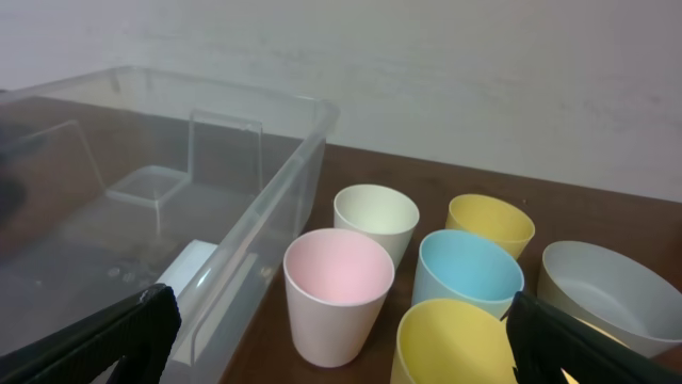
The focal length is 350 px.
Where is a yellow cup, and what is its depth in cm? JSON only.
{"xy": [484, 217], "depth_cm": 35.2}
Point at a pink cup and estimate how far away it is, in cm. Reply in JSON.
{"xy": [339, 271], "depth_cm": 28.3}
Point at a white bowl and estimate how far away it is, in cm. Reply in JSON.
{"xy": [595, 284], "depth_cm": 36.6}
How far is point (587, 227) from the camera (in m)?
0.485
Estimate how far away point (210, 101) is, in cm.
40.5
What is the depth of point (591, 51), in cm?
50.1
